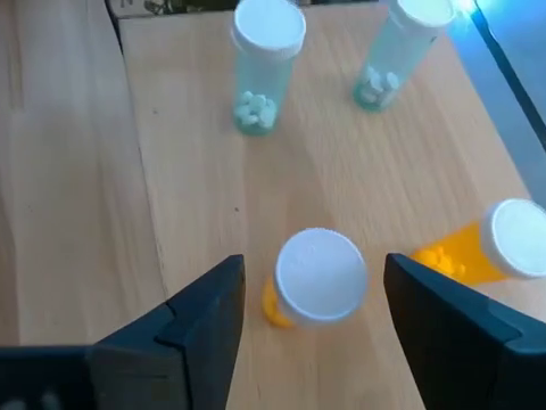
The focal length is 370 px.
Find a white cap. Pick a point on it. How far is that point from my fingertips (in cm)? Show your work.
Where the fingertips would meet: at (322, 268), depth ≈ 10.9 cm
White cap: at (320, 275), depth ≈ 10.2 cm
Forward = object depth − fingertip depth = 10.2 − 10.9 = -0.7 cm
Right of the fingertips ≈ -0.1 cm
Down from the fingertips ≈ 0.1 cm
Total distance = √(forward² + right² + down²) = √((-0.7)² + (-0.1)² + 0.1²) = 0.7 cm
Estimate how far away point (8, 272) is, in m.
0.275
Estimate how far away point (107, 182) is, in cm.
31.3
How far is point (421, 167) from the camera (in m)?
0.194
